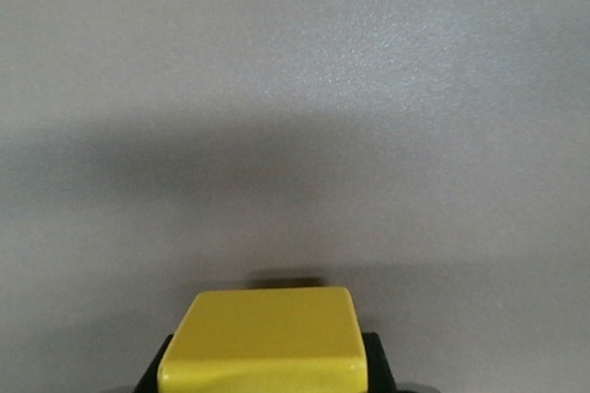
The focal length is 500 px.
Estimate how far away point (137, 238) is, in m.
0.171
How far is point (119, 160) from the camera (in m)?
0.168
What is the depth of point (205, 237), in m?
0.171
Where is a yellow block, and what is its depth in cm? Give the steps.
Position in the image: (264, 387)
Opposite edges: (159, 385), (366, 385)
Apparent size = 366 - 159 = 207 px
Physical size ≈ 4.8 cm
Depth = focal length * physical size / apparent size = 500 * 4.8 / 207 = 11.6 cm
